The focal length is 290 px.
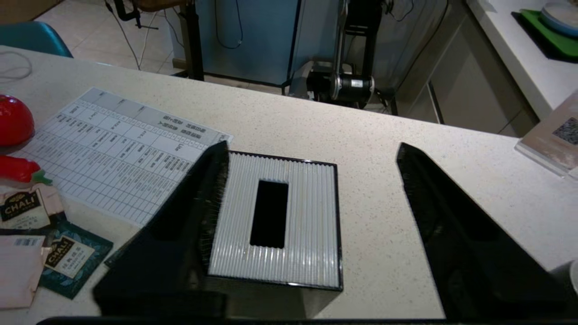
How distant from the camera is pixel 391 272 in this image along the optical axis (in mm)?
410

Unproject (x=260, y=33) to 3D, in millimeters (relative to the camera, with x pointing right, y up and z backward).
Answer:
(-171, 753, -1676)

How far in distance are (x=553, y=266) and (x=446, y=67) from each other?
3.494 feet

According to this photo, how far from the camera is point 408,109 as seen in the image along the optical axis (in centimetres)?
165.9

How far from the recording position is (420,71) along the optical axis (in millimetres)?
1563

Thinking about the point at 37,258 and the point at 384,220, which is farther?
the point at 384,220

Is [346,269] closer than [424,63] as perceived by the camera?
Yes

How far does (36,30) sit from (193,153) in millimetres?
982

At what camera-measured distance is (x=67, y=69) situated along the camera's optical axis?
0.559m

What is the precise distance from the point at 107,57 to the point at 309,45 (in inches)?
49.42

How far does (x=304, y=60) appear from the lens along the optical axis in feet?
6.049

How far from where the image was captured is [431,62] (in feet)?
4.739

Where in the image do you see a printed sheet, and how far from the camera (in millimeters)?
(117, 153), 461 millimeters

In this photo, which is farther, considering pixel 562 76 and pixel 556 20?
pixel 556 20

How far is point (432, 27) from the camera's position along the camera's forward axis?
1.481m

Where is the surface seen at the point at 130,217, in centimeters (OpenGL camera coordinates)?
(-21.9, -7.1, -40.1)

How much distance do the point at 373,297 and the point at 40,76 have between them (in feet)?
2.233

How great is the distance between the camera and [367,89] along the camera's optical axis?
1.306 meters
